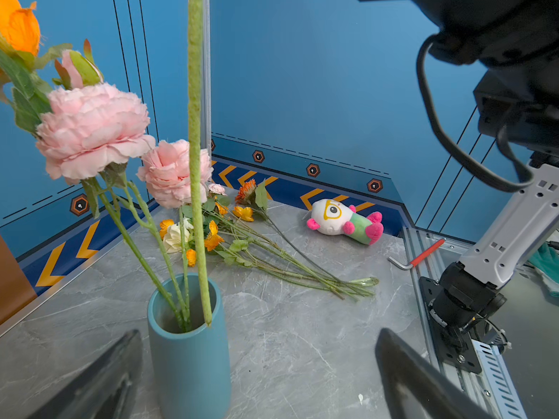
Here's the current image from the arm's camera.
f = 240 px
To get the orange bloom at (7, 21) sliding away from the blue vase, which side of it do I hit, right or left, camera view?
right
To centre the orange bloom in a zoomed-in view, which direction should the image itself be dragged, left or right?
right
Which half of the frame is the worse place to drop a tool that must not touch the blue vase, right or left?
left
